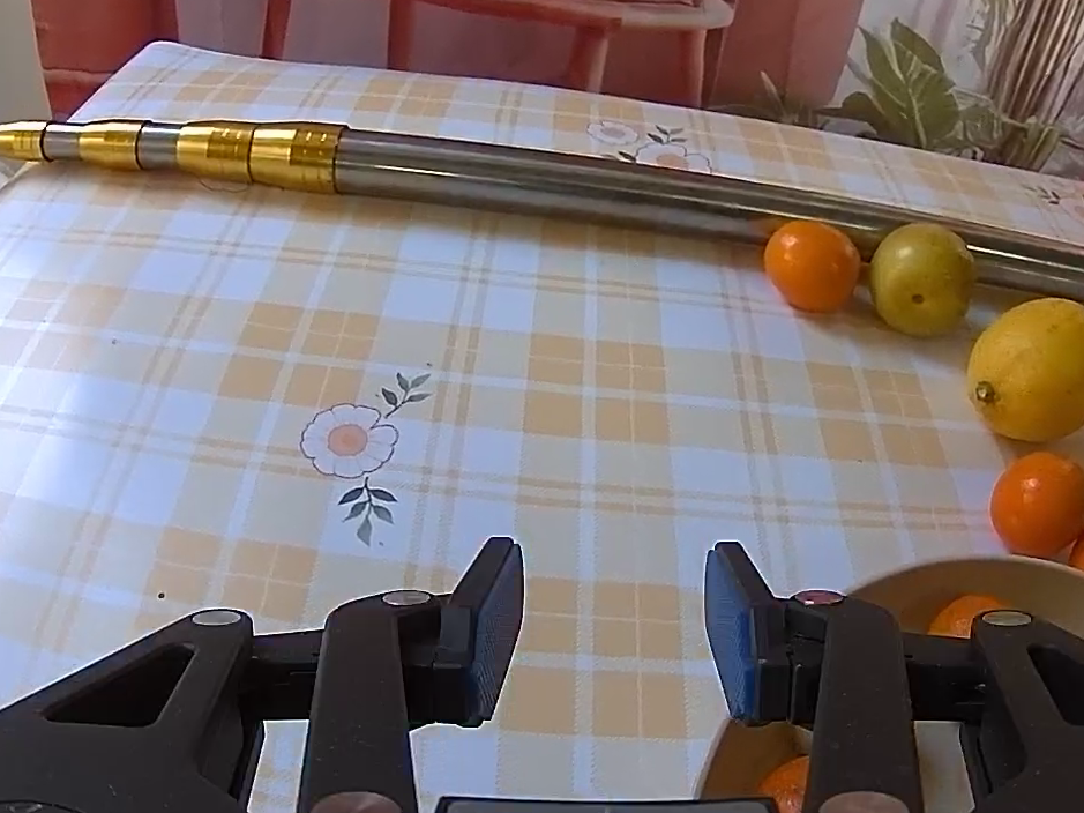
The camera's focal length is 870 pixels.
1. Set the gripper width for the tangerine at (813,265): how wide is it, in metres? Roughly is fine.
~0.04 metres
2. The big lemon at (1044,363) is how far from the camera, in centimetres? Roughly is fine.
~29 centimetres
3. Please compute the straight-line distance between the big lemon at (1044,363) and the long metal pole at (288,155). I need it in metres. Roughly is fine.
~0.32 metres
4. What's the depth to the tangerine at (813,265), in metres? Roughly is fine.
~0.34 metres
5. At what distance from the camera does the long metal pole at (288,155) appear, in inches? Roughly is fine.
~14 inches
